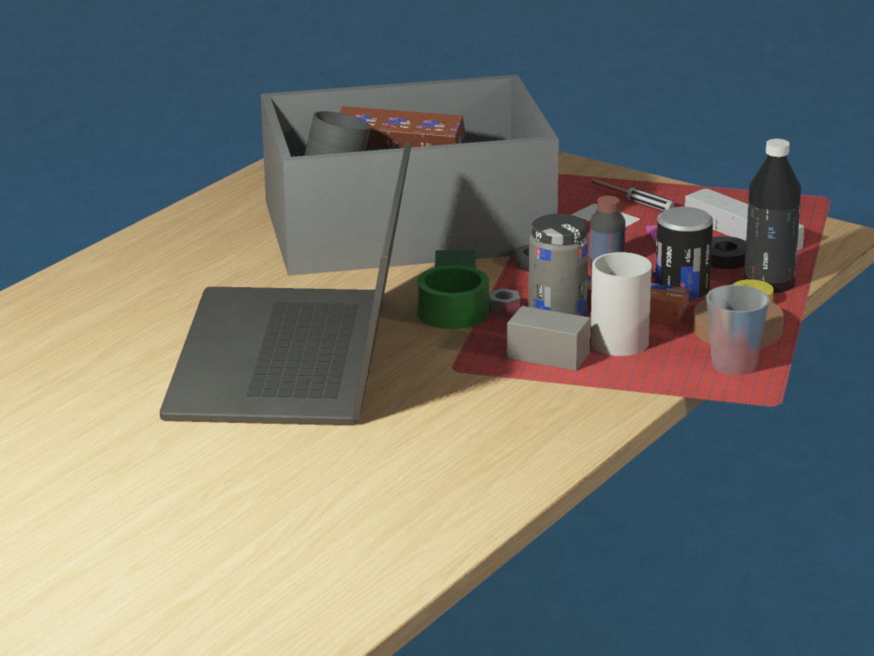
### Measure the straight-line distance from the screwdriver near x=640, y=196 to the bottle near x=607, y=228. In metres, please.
0.24

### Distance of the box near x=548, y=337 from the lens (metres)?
2.85

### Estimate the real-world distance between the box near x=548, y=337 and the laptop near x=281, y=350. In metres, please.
0.34

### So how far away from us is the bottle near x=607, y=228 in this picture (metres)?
3.08

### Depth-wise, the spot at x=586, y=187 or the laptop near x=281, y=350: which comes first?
laptop near x=281, y=350

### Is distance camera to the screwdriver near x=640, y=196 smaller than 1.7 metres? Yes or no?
No

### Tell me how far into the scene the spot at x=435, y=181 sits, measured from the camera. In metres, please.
3.10

